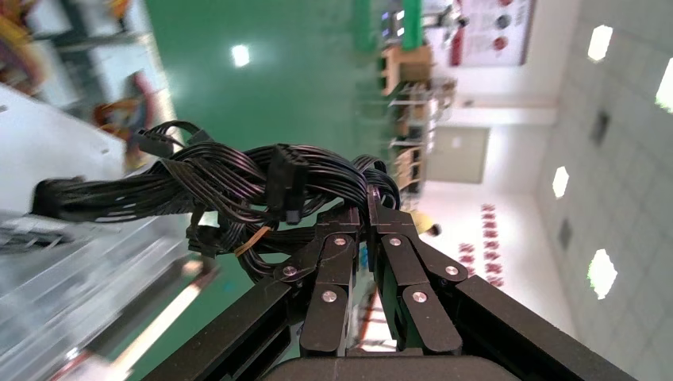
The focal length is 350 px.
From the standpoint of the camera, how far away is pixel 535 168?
775.3 cm

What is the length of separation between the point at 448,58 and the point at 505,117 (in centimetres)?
177.6

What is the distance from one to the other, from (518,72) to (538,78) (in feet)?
1.366

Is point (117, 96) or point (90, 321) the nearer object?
point (117, 96)

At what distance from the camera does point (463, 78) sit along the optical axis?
24.201 ft

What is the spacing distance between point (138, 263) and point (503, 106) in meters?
8.073

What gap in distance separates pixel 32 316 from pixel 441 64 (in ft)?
26.060

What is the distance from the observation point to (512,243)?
6748 mm

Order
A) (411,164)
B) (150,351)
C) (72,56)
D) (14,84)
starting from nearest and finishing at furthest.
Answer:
(14,84), (72,56), (150,351), (411,164)

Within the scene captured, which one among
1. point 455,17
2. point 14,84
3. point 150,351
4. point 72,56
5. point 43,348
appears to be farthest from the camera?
point 455,17

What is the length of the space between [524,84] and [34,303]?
324.76 inches

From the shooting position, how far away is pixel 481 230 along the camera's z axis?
7096 mm

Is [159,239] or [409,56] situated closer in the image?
[159,239]

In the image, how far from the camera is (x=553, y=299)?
18.590 ft

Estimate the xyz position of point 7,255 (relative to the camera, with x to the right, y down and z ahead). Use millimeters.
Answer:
(-423, 78, 437)

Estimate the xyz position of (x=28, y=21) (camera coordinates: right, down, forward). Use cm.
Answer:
(-30.4, -16.9, 33.6)

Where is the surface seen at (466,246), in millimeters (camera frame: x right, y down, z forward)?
(2475, 1019, 6727)

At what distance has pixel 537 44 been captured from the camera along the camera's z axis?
6.714 m

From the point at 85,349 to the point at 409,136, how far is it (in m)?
7.727

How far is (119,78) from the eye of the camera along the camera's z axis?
43.3 cm

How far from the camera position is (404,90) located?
734.8cm

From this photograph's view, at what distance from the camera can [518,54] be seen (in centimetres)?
689.8

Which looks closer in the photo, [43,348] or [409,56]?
[43,348]
